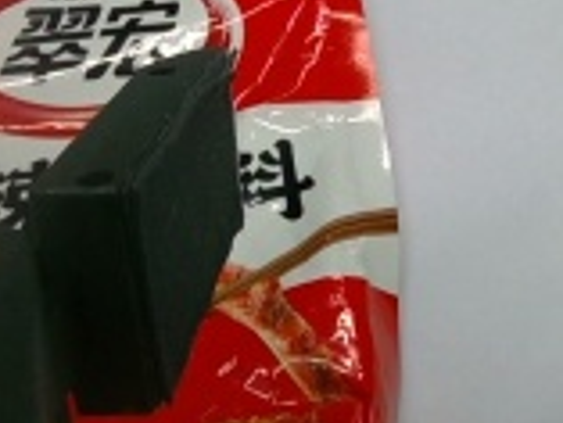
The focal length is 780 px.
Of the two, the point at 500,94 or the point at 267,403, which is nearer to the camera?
the point at 267,403

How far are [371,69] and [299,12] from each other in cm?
2.8

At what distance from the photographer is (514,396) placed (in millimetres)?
174

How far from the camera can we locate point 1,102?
8.32 inches

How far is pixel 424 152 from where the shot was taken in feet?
0.69

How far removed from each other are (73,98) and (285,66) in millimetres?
56

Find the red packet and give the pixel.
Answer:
(66, 123)

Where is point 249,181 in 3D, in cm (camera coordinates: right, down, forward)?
(-0.7, -0.8, 19.8)

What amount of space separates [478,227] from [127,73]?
0.10m

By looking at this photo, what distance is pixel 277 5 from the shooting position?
0.23 m

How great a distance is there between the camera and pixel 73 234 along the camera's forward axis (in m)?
0.08

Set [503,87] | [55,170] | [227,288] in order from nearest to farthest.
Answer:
[55,170]
[227,288]
[503,87]

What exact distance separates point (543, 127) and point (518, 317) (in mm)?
62

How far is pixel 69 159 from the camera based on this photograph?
0.08 m

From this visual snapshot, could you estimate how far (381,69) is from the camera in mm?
228

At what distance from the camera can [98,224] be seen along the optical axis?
0.08m

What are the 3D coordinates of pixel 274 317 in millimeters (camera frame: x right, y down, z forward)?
(-1, 22, 171)

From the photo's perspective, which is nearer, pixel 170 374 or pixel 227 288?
pixel 170 374
